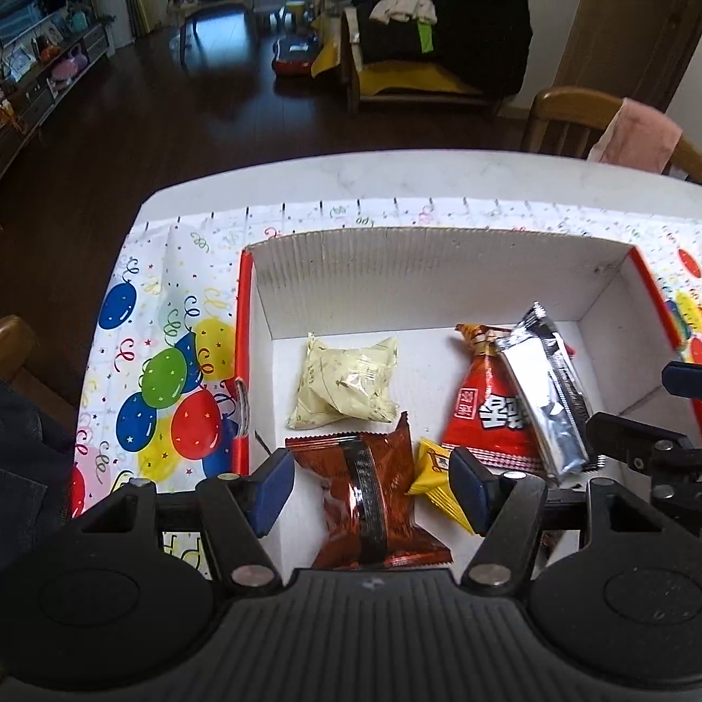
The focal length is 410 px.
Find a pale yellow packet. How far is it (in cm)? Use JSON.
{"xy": [342, 381], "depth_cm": 25.3}
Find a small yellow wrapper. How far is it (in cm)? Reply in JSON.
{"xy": [431, 484], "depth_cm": 23.3}
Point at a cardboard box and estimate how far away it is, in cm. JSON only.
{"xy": [353, 288], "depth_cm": 27.7}
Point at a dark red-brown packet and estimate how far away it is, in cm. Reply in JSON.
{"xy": [365, 471], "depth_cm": 22.8}
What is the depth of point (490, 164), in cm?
45.0
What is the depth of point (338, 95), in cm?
184.1
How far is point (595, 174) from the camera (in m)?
0.47
